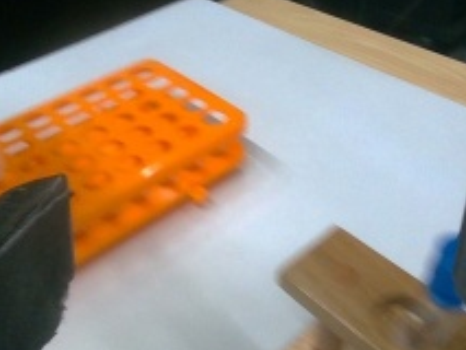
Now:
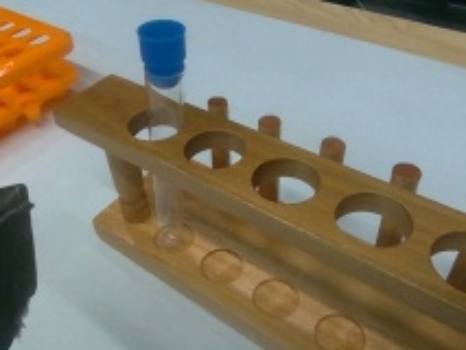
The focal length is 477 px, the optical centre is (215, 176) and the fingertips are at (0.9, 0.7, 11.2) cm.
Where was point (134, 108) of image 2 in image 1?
[374, 289]
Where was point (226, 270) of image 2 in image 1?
out of view
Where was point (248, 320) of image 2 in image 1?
out of view
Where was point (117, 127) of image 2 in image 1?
[360, 317]
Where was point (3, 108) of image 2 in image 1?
[170, 188]
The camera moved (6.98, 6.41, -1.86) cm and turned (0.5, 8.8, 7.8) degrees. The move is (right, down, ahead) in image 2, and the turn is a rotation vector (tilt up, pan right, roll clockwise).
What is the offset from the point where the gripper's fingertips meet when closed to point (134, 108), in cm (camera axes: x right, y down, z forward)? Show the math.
Same point in image 1: (374, 289)
Lens distortion: small
With the camera's turn undone = (374, 289) rotated by (-0.5, -8.8, -7.8) degrees = (310, 272)
Shift in x = 310 - 134 = 176 px
Pixels from centre = 310 - 215 = 95 px
Depth = (focal length × move right - pixels from centre × move ahead) / shift = (477 × 6.98 - 95 × (-1.86)) / 176 = (3329.46 - (-176.7)) / 176 = 3506.16 / 176 = 19.9 cm
Right of the camera = (x - centre x) × depth / focal length = (134 - 215) × 19.9 / 477 = -3.4 cm
Down from the camera = (y - centre y) × depth / focal length = (108 - 176) × 19.9 / 477 = -2.8 cm
Offset = (right, down, depth) - fingertips = (-3.4, -2.8, 19.9) - (0.9, 0.7, 11.2) = (-4.3, -3.5, 8.7) cm
Between the fingers? no
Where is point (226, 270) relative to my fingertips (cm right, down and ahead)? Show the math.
Same point in image 1: out of view, so can't triangulate
Depth ≈ 21.9 cm
Right of the camera = (x - centre x) × depth / focal length = (226 - 215) × 21.9 / 477 = 0.5 cm
Down from the camera = (y - centre y) × depth / focal length = (270 - 176) × 21.9 / 477 = 4.3 cm
Offset = (right, down, depth) - fingertips = (0.5, 4.3, 21.9) - (0.9, 0.7, 11.2) = (-0.4, 3.6, 10.7) cm
Between the fingers? no
